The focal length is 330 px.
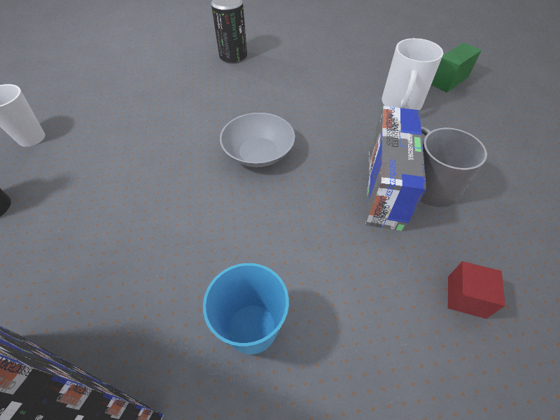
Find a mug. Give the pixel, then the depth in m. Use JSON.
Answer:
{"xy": [453, 154], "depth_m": 0.539}

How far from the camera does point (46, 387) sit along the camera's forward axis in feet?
0.605

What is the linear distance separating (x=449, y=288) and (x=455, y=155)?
0.222 m

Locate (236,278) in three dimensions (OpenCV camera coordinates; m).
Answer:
(-0.050, 0.078, 0.382)

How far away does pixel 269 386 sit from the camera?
0.379 meters

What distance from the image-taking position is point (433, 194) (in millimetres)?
510

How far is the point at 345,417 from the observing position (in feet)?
1.182

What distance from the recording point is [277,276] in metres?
0.362

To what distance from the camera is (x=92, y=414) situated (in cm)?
23.4

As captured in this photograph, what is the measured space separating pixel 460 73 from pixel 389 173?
413 millimetres

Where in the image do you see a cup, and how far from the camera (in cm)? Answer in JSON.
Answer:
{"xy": [19, 117], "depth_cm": 56.7}

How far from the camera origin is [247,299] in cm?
42.0

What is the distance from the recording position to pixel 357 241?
0.491 meters

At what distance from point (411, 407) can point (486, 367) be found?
0.104 meters

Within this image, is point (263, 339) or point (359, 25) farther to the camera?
point (359, 25)

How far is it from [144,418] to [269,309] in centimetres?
17.0

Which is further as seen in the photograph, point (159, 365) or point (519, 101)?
point (519, 101)

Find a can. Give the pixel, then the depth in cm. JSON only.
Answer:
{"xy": [229, 30], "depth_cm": 71.3}

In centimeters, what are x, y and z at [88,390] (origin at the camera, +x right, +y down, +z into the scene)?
(-12.6, 11.9, 22.1)

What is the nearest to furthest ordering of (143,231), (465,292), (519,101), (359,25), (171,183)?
(465,292)
(143,231)
(171,183)
(519,101)
(359,25)
